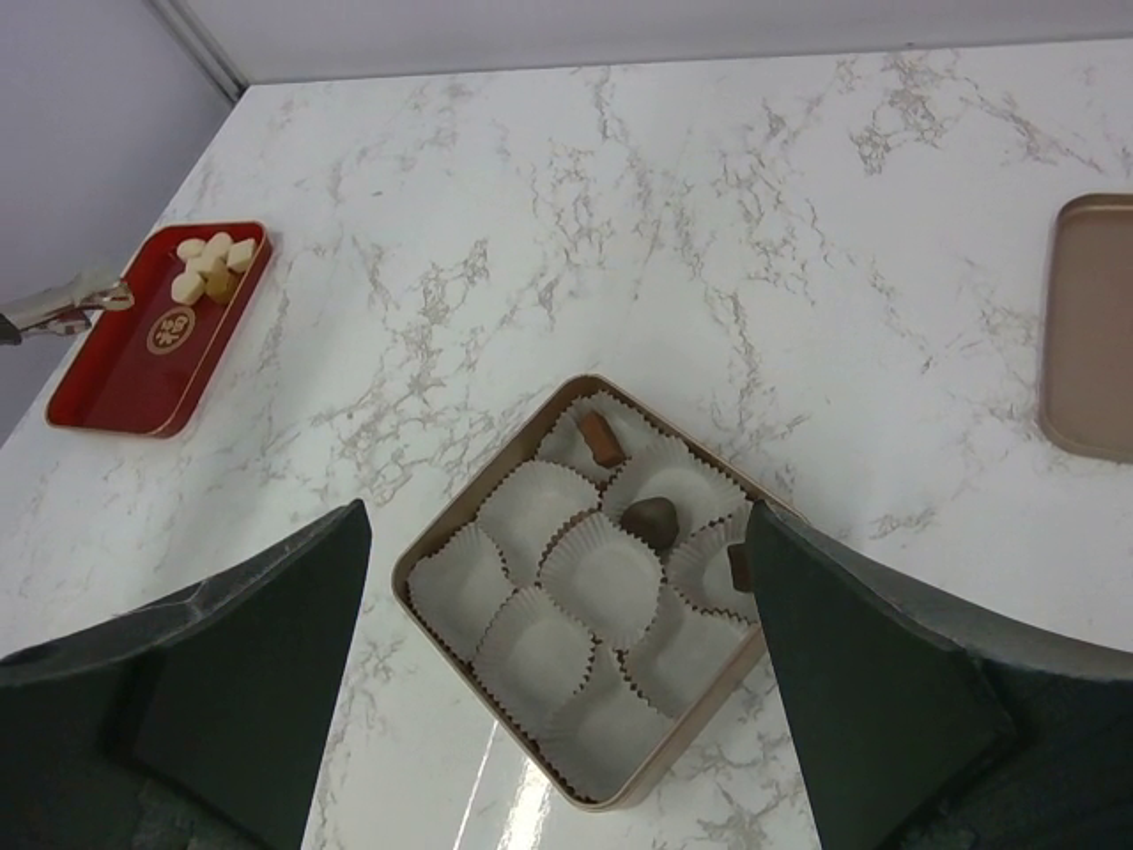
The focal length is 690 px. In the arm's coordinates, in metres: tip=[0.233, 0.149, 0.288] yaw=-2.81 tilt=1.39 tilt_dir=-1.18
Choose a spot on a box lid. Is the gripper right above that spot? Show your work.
Box lid: at (1089, 339)
Spot straight below the gripper: (696, 685)
Error right in the image ≈ 0.247 m
Error up in the image ≈ 0.189 m
Image right, in the arm's axes = (cos(yaw), sin(yaw)) = (cos(-2.81), sin(-2.81)) = (-0.946, -0.326)
Image up, in the arm's axes = (-sin(yaw), cos(yaw)) = (0.326, -0.946)
Move = error right * image right + error up * image up = 0.247 * (-0.946, -0.326) + 0.189 * (0.326, -0.946) = (-0.172, -0.259) m
Goal = tip + move = (0.233, 0.149) + (-0.172, -0.259) = (0.061, -0.110) m
Length of the move = sqrt((-0.172)^2 + (-0.259)^2) = 0.311 m
Lined up (within 0.02 m)? 0.311 >= 0.02, so no
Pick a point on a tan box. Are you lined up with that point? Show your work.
Tan box: at (411, 574)
Spot straight below the gripper: (696, 685)
Error right in the image ≈ -0.167 m
Error up in the image ≈ 0.077 m
Image right, in the arm's axes = (cos(yaw), sin(yaw)) = (cos(-2.81), sin(-2.81)) = (-0.946, -0.326)
Image up, in the arm's axes = (-sin(yaw), cos(yaw)) = (0.326, -0.946)
Move = error right * image right + error up * image up = -0.167 * (-0.946, -0.326) + 0.077 * (0.326, -0.946) = (0.183, -0.018) m
Goal = tip + move = (0.233, 0.149) + (0.183, -0.018) = (0.416, 0.131) m
Length of the move = sqrt(0.183^2 + (-0.018)^2) = 0.184 m
Lined up (within 0.02 m)? 0.184 >= 0.02, so no
